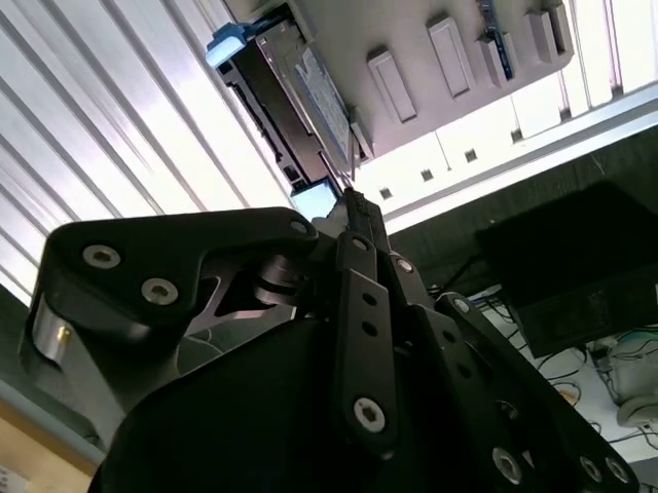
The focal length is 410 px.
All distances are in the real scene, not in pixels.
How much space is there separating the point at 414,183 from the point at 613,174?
3.688ft

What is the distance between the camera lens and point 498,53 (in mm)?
277

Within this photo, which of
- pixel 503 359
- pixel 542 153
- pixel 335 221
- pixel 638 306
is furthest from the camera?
pixel 638 306

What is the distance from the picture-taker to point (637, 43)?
0.296 metres

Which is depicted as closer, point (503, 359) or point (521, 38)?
point (503, 359)

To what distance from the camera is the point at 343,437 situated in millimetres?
60

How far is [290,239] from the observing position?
0.106m

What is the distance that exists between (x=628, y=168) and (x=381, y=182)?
116.3 cm

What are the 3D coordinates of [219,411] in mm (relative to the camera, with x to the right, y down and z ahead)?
(-16, 25, 62)

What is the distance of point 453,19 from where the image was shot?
0.911 ft

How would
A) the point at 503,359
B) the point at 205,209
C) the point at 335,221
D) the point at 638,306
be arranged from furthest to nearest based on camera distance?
1. the point at 638,306
2. the point at 205,209
3. the point at 335,221
4. the point at 503,359

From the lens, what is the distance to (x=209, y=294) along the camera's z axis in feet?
0.314

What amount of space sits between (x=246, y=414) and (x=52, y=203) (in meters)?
0.411

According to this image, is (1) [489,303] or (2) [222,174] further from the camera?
(1) [489,303]

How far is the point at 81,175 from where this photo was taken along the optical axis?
1.207 ft

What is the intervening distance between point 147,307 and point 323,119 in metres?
0.165

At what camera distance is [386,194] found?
372mm

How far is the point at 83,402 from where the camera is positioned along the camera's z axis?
0.074 meters

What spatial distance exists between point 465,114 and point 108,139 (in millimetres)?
301

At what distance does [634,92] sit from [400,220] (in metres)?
0.208

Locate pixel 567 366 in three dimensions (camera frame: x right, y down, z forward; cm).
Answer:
(84.5, 43.2, 142.3)

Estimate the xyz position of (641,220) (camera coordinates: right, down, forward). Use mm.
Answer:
(797, -60, 1023)

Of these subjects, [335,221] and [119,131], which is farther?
[119,131]
